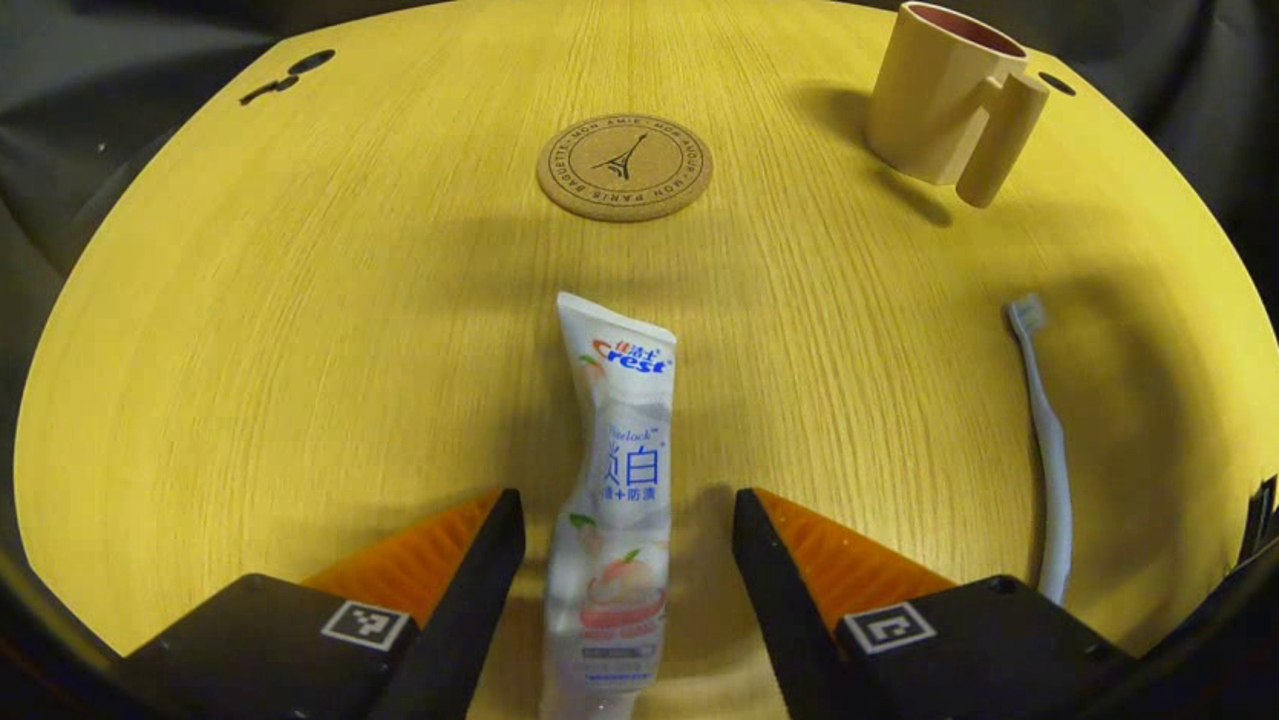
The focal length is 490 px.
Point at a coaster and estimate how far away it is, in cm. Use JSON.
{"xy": [624, 169], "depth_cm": 24.2}
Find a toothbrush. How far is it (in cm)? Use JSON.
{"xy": [1025, 310], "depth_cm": 18.5}
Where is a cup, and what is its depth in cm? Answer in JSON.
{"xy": [958, 95], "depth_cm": 19.3}
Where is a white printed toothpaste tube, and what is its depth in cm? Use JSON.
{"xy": [610, 529], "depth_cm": 11.7}
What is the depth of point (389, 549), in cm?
9.4
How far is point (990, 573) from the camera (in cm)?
11.2
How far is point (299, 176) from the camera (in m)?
0.245
